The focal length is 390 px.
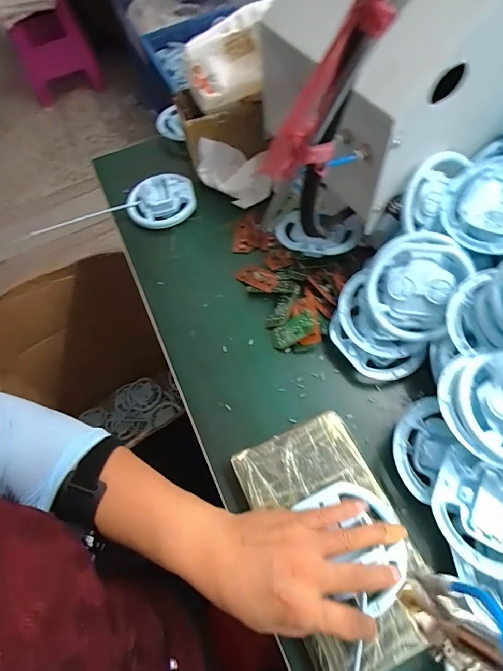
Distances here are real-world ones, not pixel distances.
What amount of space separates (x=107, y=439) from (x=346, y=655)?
263 mm

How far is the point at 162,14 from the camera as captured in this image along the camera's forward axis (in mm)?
1535

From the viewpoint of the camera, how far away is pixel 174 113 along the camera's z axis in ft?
2.187

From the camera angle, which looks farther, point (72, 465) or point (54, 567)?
point (72, 465)

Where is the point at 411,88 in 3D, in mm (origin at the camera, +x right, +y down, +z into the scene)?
(148, -229, 359)

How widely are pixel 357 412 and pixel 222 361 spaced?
16.4cm

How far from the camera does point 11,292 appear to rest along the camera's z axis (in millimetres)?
769

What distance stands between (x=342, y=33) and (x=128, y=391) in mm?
1125

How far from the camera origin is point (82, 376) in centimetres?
115.4

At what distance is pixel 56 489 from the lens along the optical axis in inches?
11.93

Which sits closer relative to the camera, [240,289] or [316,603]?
[316,603]

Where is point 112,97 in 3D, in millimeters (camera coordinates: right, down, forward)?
(-639, -1092, 1773)

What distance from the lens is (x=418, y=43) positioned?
0.317 m

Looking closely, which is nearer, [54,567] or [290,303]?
[54,567]

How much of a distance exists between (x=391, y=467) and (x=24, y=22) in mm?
1965

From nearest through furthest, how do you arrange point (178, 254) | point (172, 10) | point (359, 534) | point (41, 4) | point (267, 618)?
1. point (267, 618)
2. point (359, 534)
3. point (178, 254)
4. point (41, 4)
5. point (172, 10)

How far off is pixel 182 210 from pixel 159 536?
0.432 m

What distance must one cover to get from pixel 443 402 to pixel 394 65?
0.293 m

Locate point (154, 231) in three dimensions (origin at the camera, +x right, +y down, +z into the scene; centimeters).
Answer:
(-14.3, -15.4, 57.2)

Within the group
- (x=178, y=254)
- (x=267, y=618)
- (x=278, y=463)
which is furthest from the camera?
(x=178, y=254)

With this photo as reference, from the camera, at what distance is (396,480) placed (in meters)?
0.397

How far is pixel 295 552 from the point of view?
0.971 ft

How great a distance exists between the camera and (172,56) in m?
1.429
